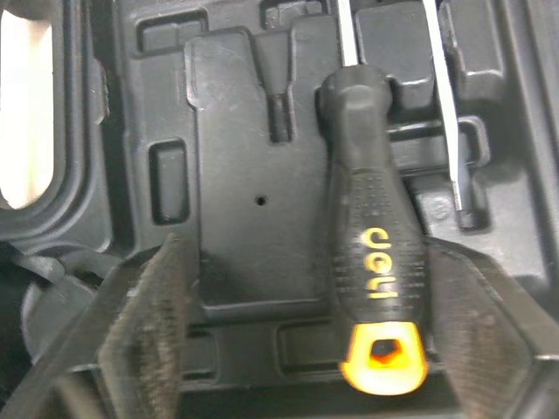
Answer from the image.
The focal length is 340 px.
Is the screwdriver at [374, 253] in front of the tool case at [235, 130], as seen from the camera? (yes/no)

Yes.

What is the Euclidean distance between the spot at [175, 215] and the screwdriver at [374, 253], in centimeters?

Straight line: 7.2 centimeters.

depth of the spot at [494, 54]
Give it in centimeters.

It's 10.3 centimeters away.

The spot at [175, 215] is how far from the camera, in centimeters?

It's 12.2 centimeters away.

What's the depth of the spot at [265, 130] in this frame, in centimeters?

About 10.9 centimeters.

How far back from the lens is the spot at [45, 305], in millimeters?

110 millimeters from the camera.

